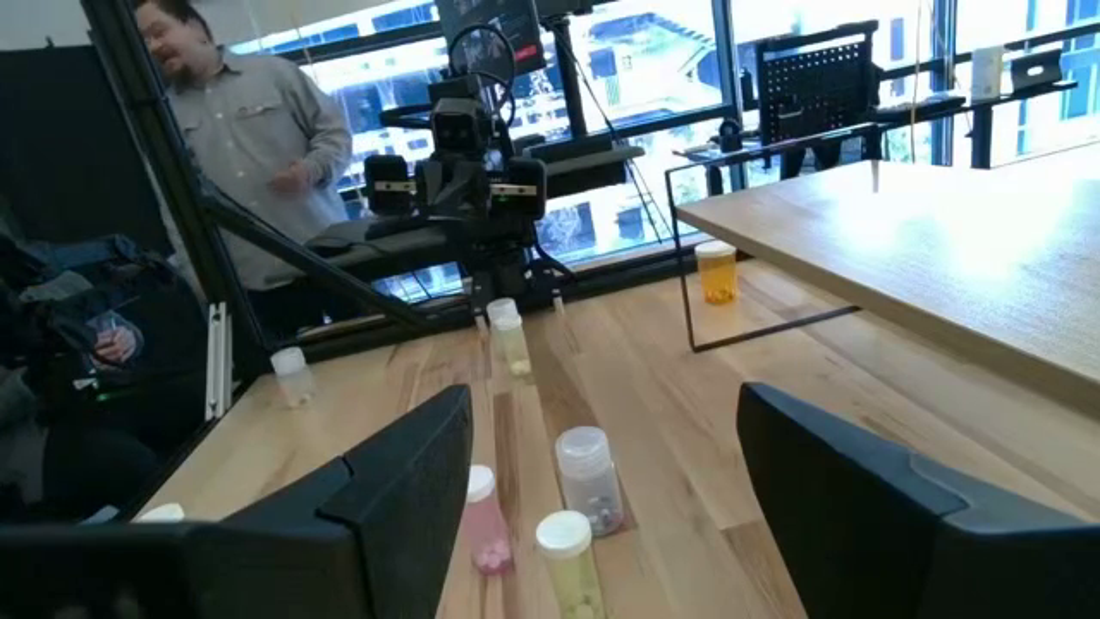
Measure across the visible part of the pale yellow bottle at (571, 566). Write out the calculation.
Real size ~ 2.1 cm
Edges: (549, 570), (593, 563)
Size in the image = sqrt((593 - 549)**2 + (570 - 563)**2) = 45 px
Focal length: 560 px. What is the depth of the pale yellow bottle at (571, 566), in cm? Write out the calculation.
Distance from the camera = focal length * real size / size in the image = 560 * 2.1 / 45 = 26.1 cm
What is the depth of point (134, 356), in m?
0.777
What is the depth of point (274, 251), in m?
0.679
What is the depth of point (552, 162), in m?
1.105
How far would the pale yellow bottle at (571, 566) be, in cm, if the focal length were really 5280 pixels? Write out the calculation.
Distance from the camera = focal length * real size / size in the image = 5280 * 2.1 / 45 = 246.4 cm
